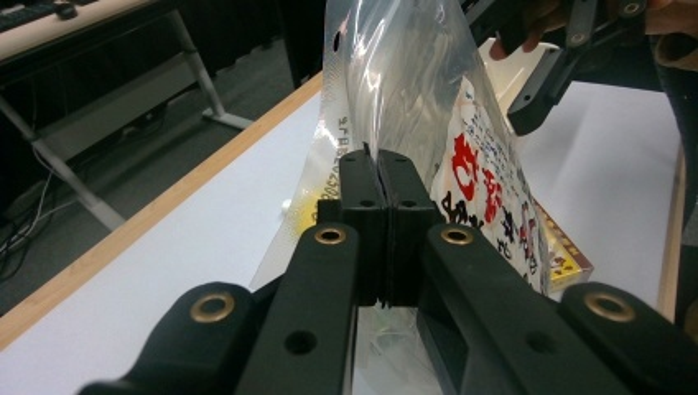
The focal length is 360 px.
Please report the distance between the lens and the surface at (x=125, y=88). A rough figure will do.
approximately 5 feet
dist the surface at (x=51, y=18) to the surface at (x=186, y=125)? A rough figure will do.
approximately 3 feet
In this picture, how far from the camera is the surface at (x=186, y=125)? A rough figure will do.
approximately 7 feet
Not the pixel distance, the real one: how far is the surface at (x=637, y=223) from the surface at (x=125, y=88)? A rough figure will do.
approximately 6 feet
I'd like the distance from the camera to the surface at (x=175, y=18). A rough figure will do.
approximately 5 feet
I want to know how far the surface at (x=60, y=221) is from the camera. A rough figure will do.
approximately 5 feet
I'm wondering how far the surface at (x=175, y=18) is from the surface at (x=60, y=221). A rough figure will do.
approximately 3 feet
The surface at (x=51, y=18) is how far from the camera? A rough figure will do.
approximately 3 feet
